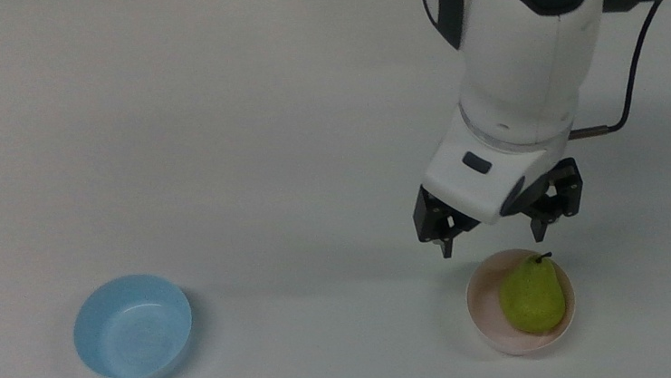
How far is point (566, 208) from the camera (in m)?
0.738
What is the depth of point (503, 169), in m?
0.580
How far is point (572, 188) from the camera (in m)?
0.704
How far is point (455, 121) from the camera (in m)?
0.592
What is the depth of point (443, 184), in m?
0.584
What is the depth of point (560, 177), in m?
0.702
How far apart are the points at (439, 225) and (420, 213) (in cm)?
3.1
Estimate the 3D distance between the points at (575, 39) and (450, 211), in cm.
26.1
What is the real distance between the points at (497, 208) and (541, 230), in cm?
19.6
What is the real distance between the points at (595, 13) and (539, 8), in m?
0.041
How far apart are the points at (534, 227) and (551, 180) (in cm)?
8.9
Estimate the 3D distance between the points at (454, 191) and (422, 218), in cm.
12.8
